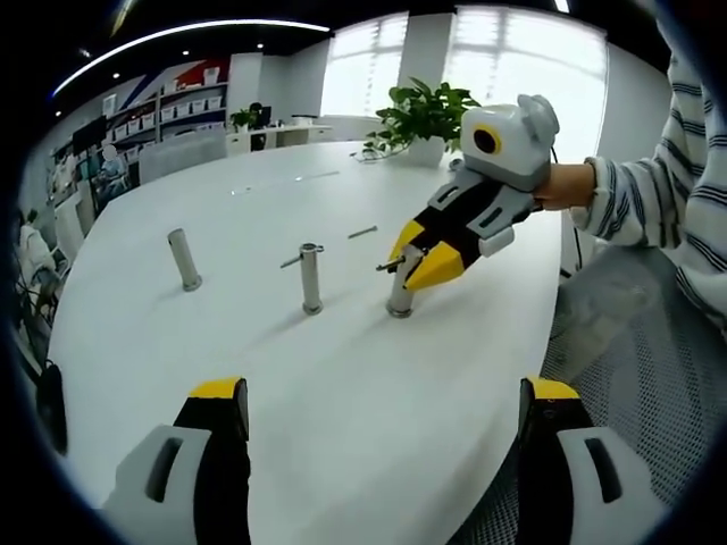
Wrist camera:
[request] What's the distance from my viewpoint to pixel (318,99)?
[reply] Around 3232 millimeters.
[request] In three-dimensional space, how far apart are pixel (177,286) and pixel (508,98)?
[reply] Around 2710 millimeters.
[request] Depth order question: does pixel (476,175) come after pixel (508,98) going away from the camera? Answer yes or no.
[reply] No.
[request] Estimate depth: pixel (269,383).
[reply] Around 148 millimeters.
